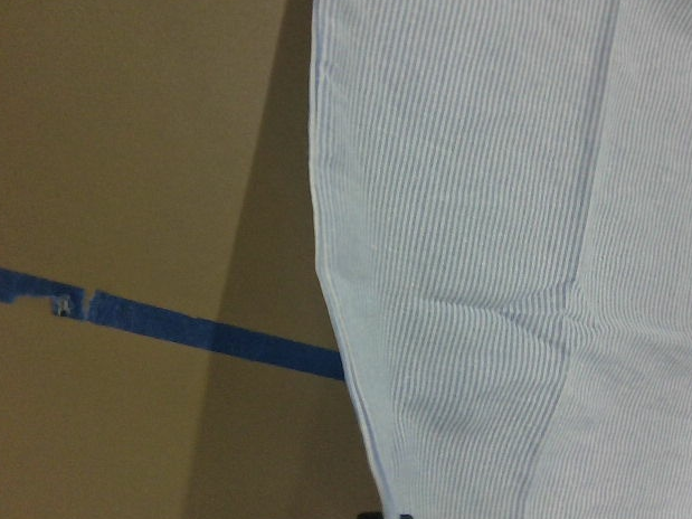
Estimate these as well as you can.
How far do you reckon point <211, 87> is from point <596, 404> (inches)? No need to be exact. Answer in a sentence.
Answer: Going straight from point <211, 87> to point <596, 404> covers 8 inches.
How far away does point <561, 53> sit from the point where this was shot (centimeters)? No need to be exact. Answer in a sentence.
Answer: From where the picture was taken, point <561, 53> is about 21 centimeters away.
